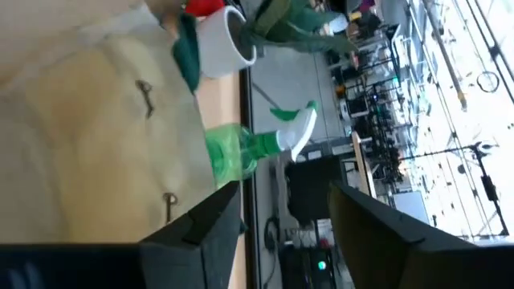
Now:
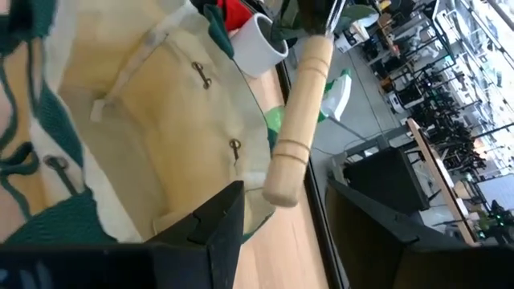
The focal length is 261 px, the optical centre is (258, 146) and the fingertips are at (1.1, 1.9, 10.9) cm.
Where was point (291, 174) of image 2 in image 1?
out of view
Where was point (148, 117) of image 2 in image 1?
[62, 129]
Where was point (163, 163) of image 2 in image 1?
[72, 196]
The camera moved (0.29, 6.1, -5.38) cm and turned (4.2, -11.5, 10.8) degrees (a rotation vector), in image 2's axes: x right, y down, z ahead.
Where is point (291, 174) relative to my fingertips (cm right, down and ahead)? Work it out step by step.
In image 1: out of view, so can't triangulate
Depth by eye ≈ 11.1 cm
Right of the camera = (x - centre x) · depth / focal length = (291 - 258) · 11.1 / 261 = 1.4 cm
Down from the camera = (y - centre y) · depth / focal length = (174 - 146) · 11.1 / 261 = 1.2 cm
From the fingertips = (right, down, depth) - fingertips = (1.4, 1.2, 11.1) - (1.1, 1.9, 10.9) = (0.3, -0.7, 0.2) cm
Between the fingers? yes
